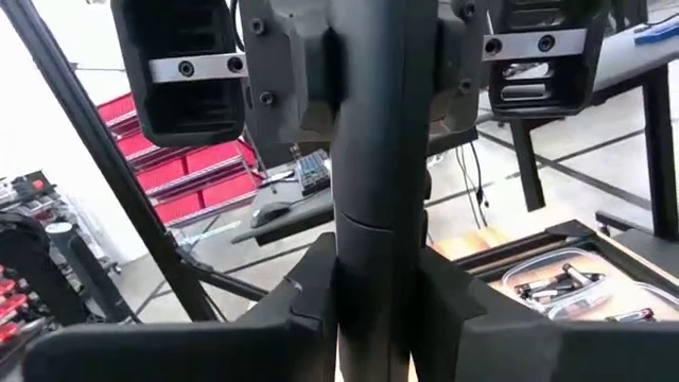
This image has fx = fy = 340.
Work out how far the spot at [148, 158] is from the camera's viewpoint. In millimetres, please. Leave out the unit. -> 3476
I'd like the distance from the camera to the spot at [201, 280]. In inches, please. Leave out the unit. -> 25.7
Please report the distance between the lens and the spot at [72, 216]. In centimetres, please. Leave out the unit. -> 345.3
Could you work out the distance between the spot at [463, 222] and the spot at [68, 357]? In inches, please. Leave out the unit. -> 95.1
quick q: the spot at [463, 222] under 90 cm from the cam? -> no
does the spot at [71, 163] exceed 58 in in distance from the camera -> yes
